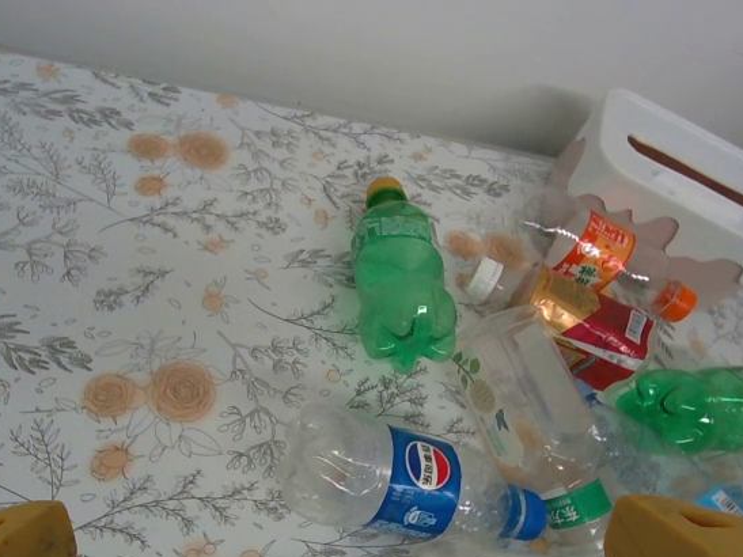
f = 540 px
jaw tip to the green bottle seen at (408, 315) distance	9.2 inches.
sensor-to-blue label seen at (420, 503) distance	10.7 inches.
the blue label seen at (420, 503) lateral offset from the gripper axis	1.7 inches to the right.
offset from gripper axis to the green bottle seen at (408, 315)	1.7 inches to the right, 2.3 inches down.
